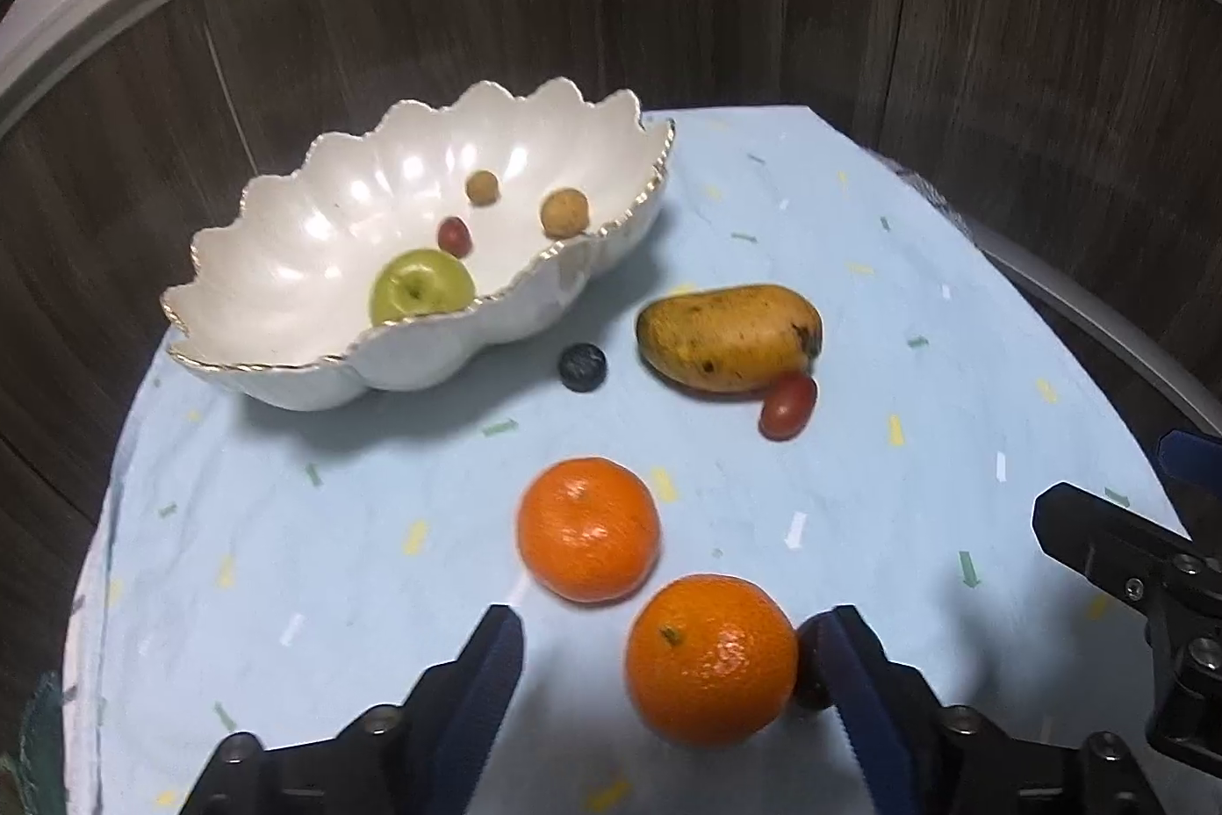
Prompt: Suppose the camera faces due south. Is the green apple on the east or west side of the red grape tomato at (786, 403)?
Response: east

Prompt: Which side should I shove the white scalloped gold-rimmed bowl at (265, 368) from, right or left, so it slides out of the frame across the closer side edge?
Response: right

Prompt: If a grasp were aimed at the exact centre of this view, on which side of the pale blue cloth at (897, 368) would the gripper close, right or left?
Response: left

Prompt: Where should a robot be, left or right of the green apple, to pull it away from the side edge of the picture it's nearest?
Response: right

